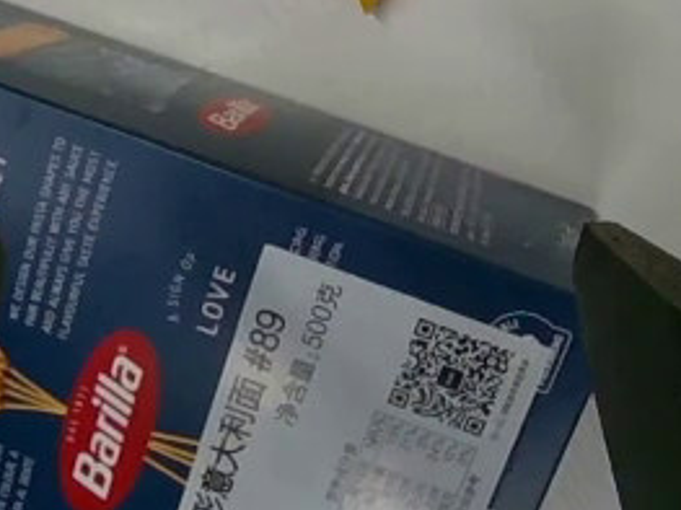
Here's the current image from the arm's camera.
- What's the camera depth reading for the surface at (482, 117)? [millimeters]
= 281
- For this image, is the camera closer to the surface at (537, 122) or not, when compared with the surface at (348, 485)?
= No.
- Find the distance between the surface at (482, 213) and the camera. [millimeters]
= 242
